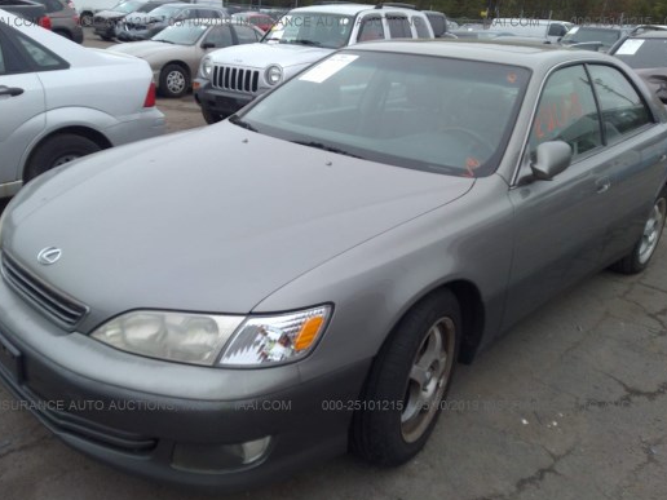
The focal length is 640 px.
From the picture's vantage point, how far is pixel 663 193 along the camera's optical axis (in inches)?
185

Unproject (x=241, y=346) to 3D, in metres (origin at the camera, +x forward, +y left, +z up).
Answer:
(1.97, 0.28, -0.30)

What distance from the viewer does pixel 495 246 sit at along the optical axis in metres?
2.74

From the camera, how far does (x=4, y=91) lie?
436cm

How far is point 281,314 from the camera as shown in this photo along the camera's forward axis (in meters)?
2.00

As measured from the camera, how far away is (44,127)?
4.58m

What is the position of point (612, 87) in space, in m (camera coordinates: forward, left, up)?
(3.98, -1.70, 0.99)

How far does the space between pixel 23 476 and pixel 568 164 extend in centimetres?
262

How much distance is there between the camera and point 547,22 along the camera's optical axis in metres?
25.1

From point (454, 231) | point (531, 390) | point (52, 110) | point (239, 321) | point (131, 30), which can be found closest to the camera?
point (239, 321)

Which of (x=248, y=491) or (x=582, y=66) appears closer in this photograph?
(x=248, y=491)

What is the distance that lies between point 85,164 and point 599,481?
270cm

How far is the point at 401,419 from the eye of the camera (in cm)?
246

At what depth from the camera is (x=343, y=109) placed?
3435mm

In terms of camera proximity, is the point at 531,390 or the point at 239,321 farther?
the point at 531,390

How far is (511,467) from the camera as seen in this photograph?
2.71 metres

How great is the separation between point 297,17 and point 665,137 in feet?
21.0

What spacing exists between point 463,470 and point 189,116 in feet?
27.6

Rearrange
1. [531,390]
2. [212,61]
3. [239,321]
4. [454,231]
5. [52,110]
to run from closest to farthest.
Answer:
[239,321] < [454,231] < [531,390] < [52,110] < [212,61]

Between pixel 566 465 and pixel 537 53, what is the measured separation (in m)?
2.05

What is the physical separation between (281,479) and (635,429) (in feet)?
5.99

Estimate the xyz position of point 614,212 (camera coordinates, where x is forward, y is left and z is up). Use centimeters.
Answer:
(376, -161, 22)

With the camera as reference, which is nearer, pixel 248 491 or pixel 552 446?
pixel 248 491
